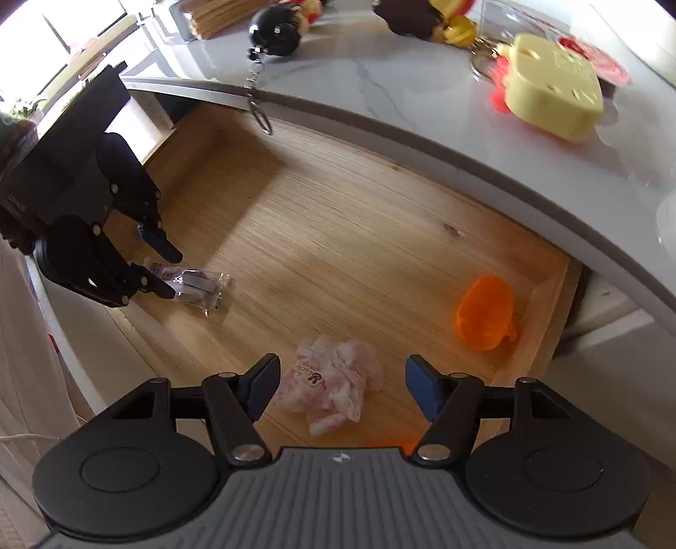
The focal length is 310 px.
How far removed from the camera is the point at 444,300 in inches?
9.09

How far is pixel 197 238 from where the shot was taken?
288 mm

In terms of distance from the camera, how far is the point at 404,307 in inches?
9.24

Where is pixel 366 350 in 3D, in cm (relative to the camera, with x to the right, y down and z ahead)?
(1.8, 4.6, 22.0)

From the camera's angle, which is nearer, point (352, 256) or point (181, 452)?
point (181, 452)

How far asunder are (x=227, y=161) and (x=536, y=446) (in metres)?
0.355

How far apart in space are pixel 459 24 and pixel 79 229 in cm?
23.0

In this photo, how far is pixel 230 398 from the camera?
0.258 feet

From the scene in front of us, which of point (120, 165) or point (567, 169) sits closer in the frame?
point (567, 169)

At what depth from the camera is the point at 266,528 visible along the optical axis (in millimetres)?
36

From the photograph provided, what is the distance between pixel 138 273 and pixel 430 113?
217 mm

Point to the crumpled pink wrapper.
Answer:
[332,388]

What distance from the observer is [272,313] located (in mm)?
249

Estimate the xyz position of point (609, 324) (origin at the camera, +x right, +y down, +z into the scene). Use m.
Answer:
(0.133, 0.019, 0.114)

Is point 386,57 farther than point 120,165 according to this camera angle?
No

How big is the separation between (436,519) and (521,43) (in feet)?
0.443

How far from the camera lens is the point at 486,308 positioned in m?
0.205

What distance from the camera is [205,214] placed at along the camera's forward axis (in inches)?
11.67
